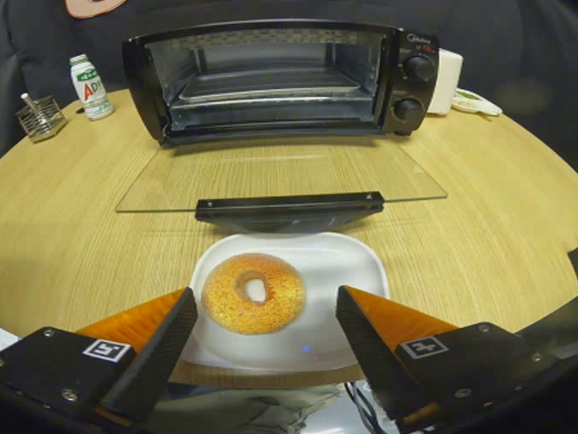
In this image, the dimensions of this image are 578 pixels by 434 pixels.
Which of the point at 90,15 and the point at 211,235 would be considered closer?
the point at 211,235

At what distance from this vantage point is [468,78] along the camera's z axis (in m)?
0.80

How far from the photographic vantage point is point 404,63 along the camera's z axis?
0.811ft

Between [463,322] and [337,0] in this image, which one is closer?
[463,322]

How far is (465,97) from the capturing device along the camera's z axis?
1.770 feet

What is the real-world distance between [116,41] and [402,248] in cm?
106.0

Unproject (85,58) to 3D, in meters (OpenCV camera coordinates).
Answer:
(-0.402, -0.356, 0.359)

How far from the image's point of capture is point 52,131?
0.40 metres

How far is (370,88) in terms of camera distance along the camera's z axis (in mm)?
305

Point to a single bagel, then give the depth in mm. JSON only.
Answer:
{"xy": [253, 293], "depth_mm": 186}

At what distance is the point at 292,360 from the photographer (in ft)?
0.53

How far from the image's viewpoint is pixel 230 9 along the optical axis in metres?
0.61

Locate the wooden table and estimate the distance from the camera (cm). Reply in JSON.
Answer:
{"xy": [35, 221], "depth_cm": 23.5}

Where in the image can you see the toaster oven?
(281, 83)

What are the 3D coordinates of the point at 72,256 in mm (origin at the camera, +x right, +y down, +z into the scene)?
(-204, 48, 208)

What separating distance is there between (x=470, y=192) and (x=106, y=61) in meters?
1.12

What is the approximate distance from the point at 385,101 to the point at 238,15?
2.256 feet

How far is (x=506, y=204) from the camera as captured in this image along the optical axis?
27.7cm

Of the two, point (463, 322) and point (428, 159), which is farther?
point (428, 159)

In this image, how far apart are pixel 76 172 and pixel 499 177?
0.60 metres
